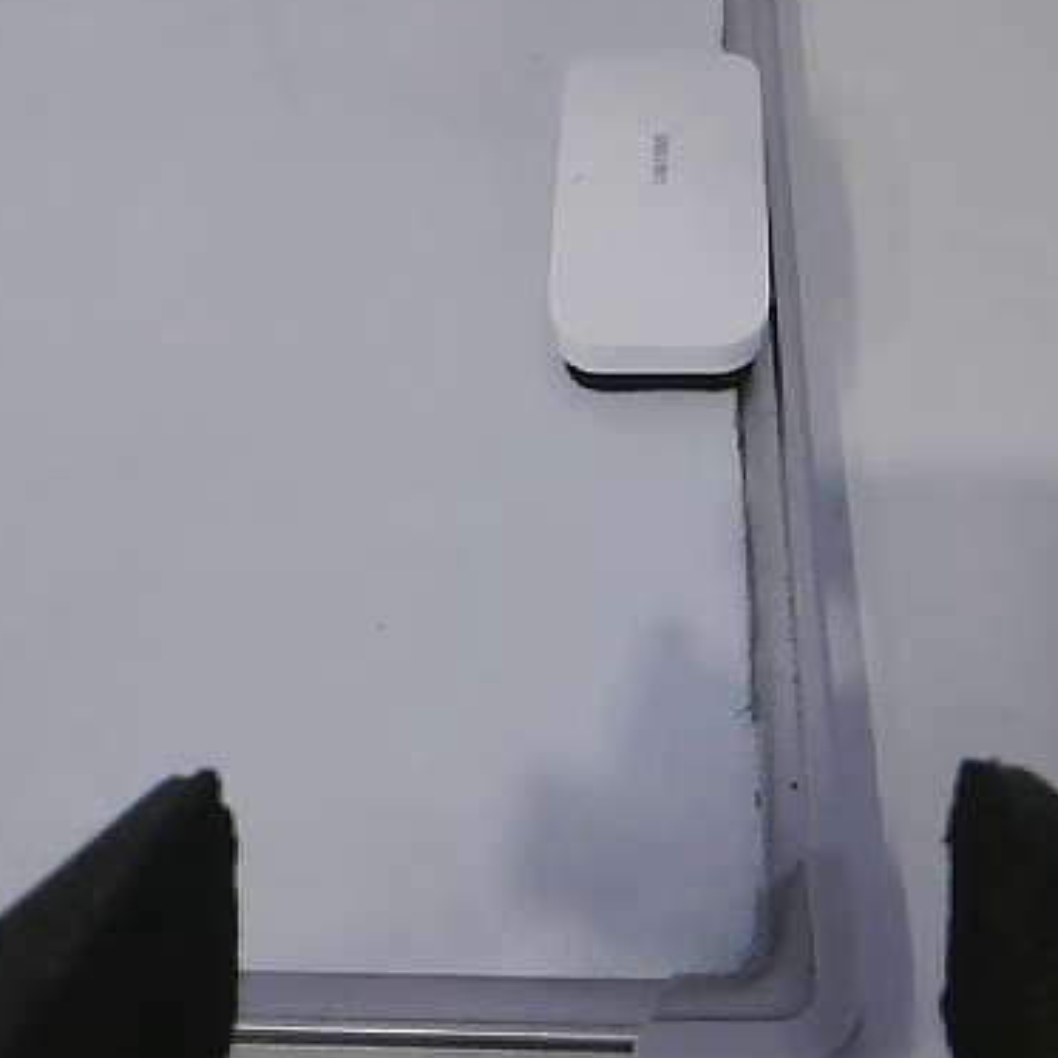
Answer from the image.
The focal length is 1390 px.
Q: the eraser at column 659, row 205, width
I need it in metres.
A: The true width of the eraser at column 659, row 205 is 0.061 metres.
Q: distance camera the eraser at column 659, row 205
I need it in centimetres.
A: The eraser at column 659, row 205 has a depth from the camera of 40.2 centimetres.
